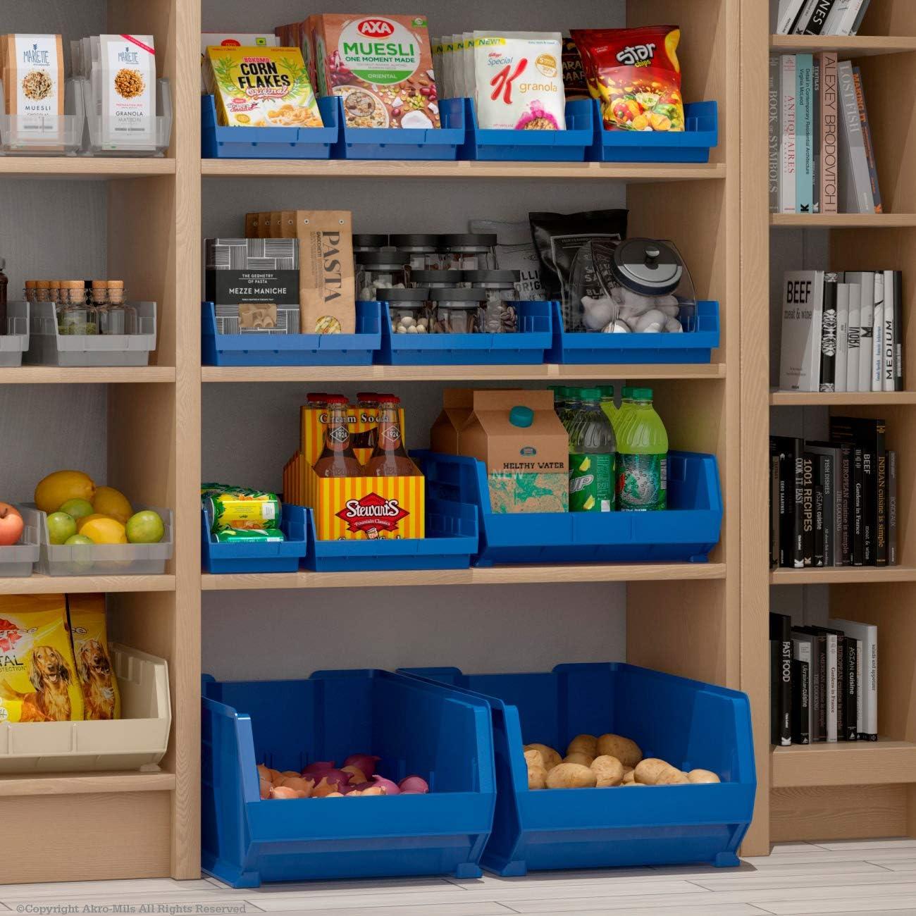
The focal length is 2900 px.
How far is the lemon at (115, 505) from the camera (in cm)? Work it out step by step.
Endpoints: (92, 496), (133, 512)
True size ≈ 8.8 cm
Size in pixels = √((133 - 92)² + (512 - 496)²) = 44 px
Depth = focal length × true size / size in pixels = 2900 × 8.8 / 44 = 580.0 cm
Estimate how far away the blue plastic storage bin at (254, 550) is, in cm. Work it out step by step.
Endpoints: (201, 541), (307, 538)
True size ≈ 21.1 cm
Size in pixels = √((307 - 201)² + (541 - 538)²) = 106 px
Depth = focal length × true size / size in pixels = 2900 × 21.1 / 106 = 577.3 cm
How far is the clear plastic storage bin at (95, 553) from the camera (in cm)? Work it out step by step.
Endpoints: (39, 544), (173, 541)
True size ≈ 26.0 cm
Size in pixels = √((173 - 39)² + (544 - 541)²) = 134 px
Depth = focal length × true size / size in pixels = 2900 × 26.0 / 134 = 562.7 cm
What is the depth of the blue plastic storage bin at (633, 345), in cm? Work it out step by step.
Endpoints: (553, 332), (720, 332)
True size ≈ 34.8 cm
Size in pixels = 720 - 553 = 167 px
Depth = focal length × true size / size in pixels = 2900 × 34.8 / 167 = 604.3 cm
